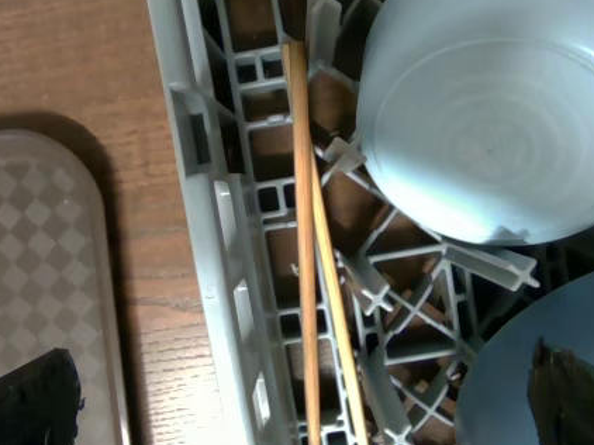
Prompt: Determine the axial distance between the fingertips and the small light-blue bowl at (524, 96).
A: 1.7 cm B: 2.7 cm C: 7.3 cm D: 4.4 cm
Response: C

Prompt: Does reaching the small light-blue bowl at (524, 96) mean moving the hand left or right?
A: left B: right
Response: B

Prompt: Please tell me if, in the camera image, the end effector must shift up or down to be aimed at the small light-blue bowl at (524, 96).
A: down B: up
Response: B

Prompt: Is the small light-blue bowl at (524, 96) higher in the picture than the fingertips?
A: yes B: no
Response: A

